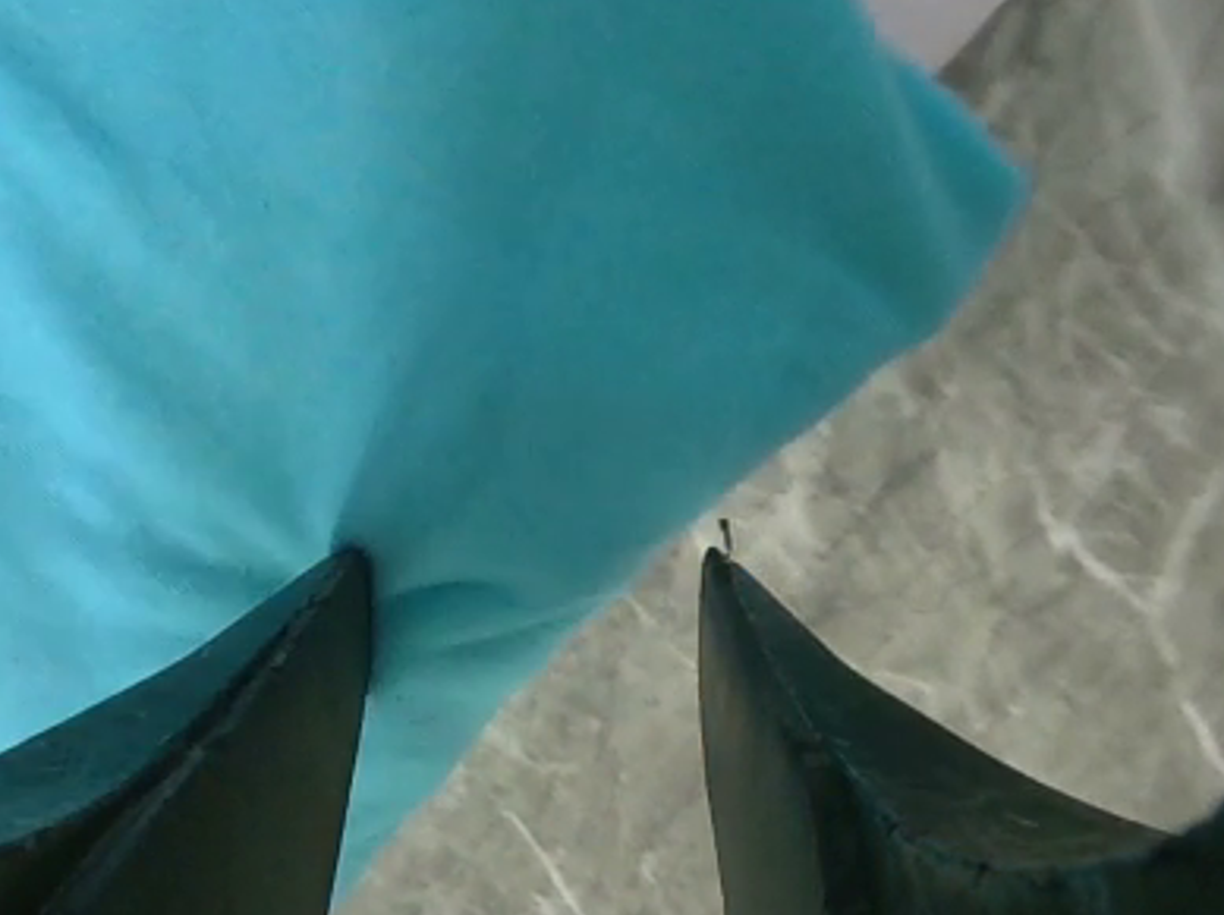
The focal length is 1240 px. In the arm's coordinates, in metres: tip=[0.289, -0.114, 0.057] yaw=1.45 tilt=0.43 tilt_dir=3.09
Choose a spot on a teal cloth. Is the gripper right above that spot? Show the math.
Teal cloth: at (152, 146)
Going straight down, the gripper lands at: (528, 590)
Error right in the image ≈ -0.039 m
Error up in the image ≈ 0.053 m
Image right, in the arm's axes = (cos(yaw), sin(yaw)) = (cos(1.45), sin(1.45)) = (0.121, 0.993)
Image up, in the arm's axes = (-sin(yaw), cos(yaw)) = (-0.993, 0.121)
Move = error right × image right + error up × image up = -0.039 × (0.121, 0.993) + 0.053 × (-0.993, 0.121) = (-0.057, -0.032) m
Target = tip + move = (0.289, -0.114) + (-0.057, -0.032) = (0.232, -0.146) m
Length of the move = √((-0.057)² + (-0.032)²) = 0.065 m
Lined up (within 0.02 m)? 0.065 ≥ 0.02, so no
